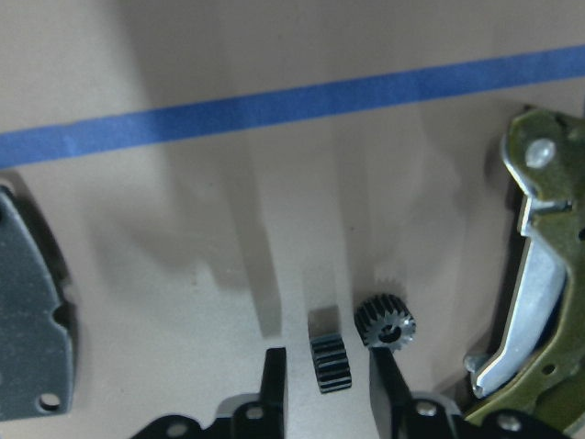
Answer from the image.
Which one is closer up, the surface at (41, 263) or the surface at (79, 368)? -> The surface at (41, 263).
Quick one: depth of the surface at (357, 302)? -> Approximately 16.8 centimetres.
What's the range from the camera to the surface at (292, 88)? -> Approximately 12.8 centimetres.
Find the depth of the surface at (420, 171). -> Approximately 14.7 centimetres.
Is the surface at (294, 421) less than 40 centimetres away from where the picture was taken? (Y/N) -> Y.
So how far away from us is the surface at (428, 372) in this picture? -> Approximately 19.1 centimetres.
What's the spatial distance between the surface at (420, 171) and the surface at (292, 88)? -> Approximately 5.3 centimetres.
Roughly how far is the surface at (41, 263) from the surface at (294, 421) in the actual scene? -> Approximately 12.5 centimetres.
